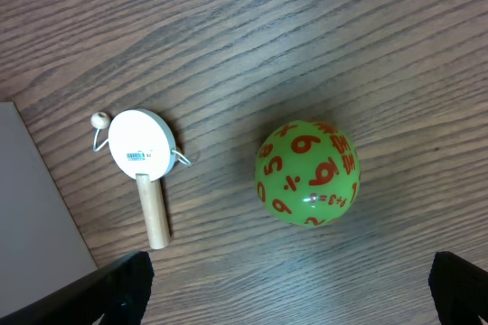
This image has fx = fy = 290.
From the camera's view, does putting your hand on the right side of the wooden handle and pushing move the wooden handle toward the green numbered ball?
no
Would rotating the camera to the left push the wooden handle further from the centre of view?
no
